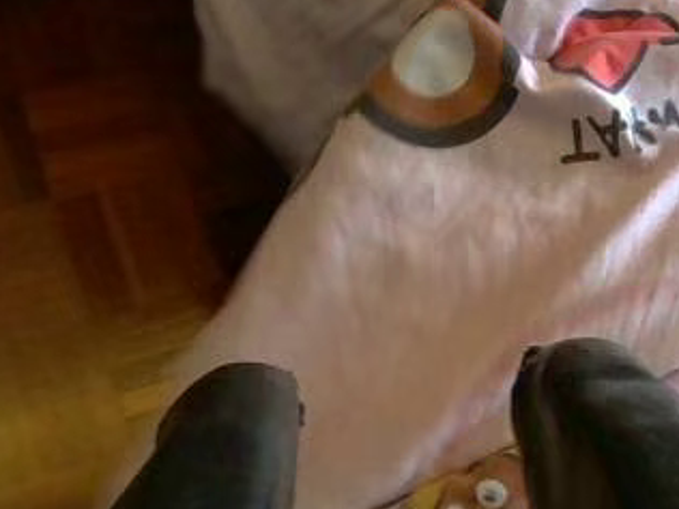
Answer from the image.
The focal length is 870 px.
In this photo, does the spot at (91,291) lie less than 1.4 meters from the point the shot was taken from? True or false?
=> true
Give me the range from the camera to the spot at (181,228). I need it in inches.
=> about 34.4 inches
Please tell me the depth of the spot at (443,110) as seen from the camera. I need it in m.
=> about 0.387 meters
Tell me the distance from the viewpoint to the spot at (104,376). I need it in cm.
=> about 79.6 centimeters
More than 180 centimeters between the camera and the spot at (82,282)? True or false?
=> false
